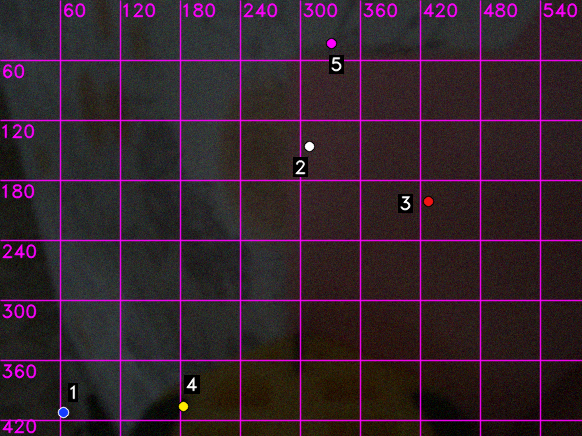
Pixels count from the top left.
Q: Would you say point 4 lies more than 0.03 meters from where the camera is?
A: yes
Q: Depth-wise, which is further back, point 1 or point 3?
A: point 1
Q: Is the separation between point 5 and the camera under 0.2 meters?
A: yes
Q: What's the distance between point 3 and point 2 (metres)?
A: 0.03
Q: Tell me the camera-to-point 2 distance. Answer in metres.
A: 0.08
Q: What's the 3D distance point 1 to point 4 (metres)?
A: 0.80
